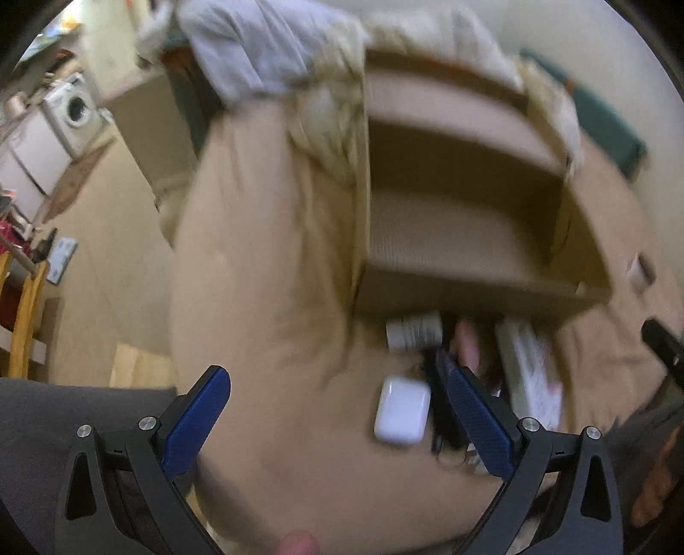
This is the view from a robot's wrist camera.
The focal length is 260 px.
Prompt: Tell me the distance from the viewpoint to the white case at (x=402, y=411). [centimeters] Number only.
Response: 18.8

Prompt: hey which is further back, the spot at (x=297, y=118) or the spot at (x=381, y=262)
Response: spot at (x=297, y=118)

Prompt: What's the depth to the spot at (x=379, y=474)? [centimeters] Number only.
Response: 17.9

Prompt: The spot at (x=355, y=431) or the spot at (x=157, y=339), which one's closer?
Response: spot at (x=355, y=431)

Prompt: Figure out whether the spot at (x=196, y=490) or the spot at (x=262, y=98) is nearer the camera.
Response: spot at (x=196, y=490)

